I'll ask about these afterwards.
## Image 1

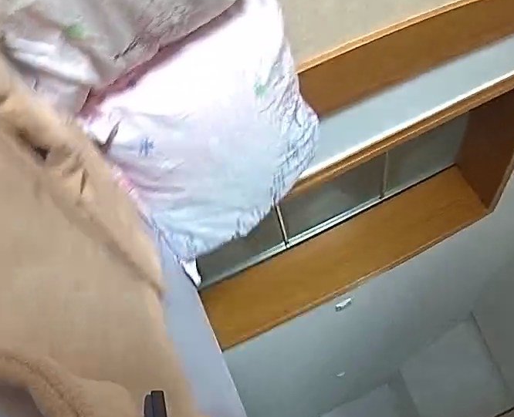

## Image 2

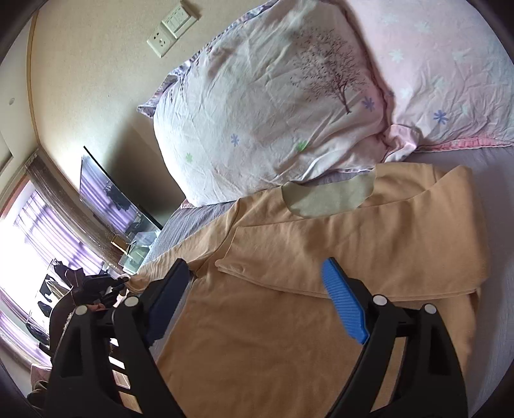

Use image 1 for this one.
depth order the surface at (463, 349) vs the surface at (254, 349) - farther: The surface at (463, 349).
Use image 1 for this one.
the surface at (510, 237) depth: 3.09 meters.
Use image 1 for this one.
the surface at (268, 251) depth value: 2.33 meters.
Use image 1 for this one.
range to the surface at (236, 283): 2.31 meters.
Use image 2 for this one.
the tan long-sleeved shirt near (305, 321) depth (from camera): 0.18 meters.
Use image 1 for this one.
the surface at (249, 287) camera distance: 2.29 meters.
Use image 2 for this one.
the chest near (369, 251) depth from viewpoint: 0.19 meters.
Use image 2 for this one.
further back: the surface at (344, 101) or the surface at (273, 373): The surface at (344, 101).
